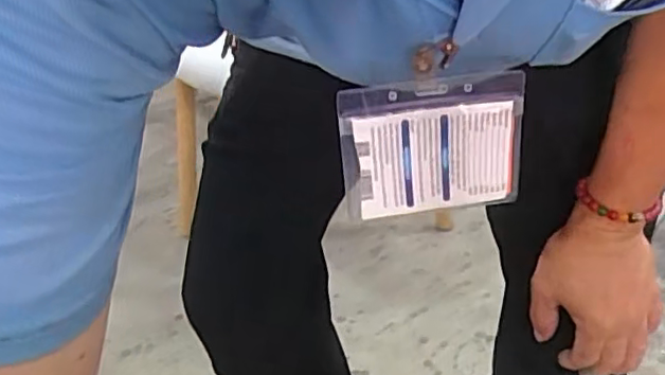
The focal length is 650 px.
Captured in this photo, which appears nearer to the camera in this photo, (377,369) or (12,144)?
(12,144)

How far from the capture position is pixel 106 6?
0.642ft

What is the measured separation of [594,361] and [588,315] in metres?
0.051

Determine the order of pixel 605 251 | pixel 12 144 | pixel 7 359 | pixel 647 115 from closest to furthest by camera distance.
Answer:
pixel 12 144 → pixel 7 359 → pixel 647 115 → pixel 605 251

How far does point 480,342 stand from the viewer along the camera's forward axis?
1.136 m

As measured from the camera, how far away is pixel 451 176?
0.374 meters

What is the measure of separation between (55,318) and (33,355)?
0.015 m

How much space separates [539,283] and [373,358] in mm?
662

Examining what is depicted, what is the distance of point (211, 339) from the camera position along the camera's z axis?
25.82 inches

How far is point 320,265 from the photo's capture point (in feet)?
2.281

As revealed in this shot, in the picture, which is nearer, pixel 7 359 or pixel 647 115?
pixel 7 359

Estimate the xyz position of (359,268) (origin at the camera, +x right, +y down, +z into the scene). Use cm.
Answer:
(5.7, 17.2, 138.0)

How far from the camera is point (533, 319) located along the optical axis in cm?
54.6

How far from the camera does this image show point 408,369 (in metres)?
1.102

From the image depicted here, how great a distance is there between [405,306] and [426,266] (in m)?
0.131

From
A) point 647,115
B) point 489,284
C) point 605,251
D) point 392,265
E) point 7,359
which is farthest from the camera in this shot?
point 392,265

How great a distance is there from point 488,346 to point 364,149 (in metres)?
0.864

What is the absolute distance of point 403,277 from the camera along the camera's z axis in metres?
1.353

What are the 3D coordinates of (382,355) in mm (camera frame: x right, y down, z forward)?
(89, 297, 1146)

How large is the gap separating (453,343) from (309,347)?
516 millimetres

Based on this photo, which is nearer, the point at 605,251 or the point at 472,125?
the point at 472,125

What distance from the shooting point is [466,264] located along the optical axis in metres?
1.333

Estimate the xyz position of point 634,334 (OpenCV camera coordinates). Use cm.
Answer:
(24.2, 11.7, 51.9)
